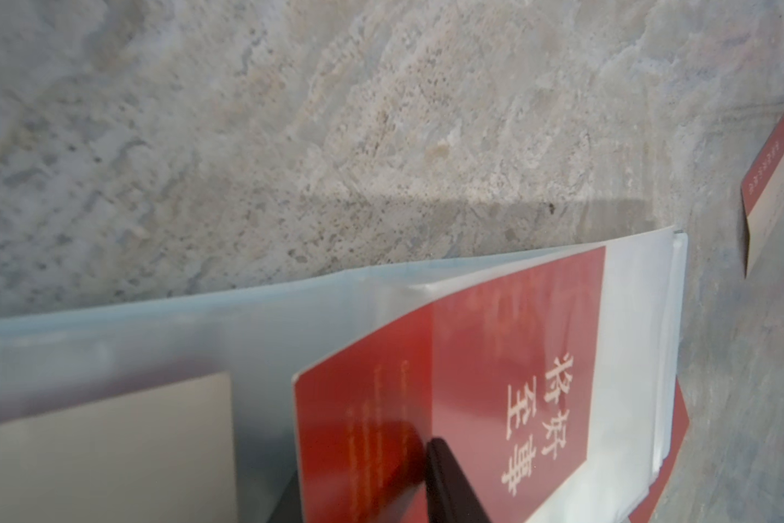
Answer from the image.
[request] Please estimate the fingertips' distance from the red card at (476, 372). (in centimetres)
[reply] Measured at the fingertips, my distance to the red card at (476, 372) is 3.4 cm.
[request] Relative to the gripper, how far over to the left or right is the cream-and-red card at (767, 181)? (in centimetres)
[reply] Laterally, the cream-and-red card at (767, 181) lies away from the gripper tips by 34.9 cm to the right.
